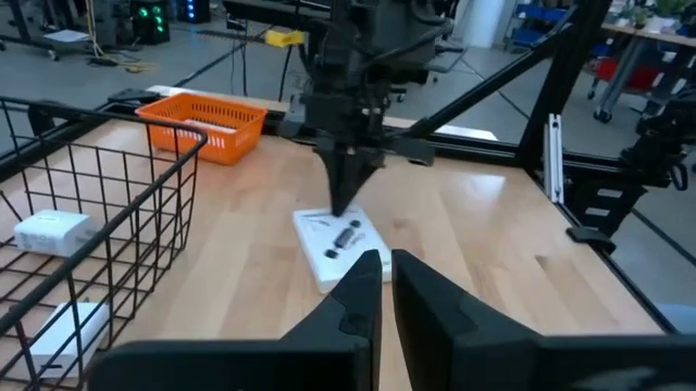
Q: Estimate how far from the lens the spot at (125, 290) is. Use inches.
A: 11.5 in
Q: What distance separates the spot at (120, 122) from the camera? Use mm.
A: 554 mm
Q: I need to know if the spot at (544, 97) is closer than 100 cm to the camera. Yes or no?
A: Yes
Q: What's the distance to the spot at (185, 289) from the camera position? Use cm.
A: 30.4 cm
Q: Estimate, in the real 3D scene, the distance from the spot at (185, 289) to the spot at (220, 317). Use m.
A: 0.045 m
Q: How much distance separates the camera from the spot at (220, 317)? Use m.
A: 0.285 m
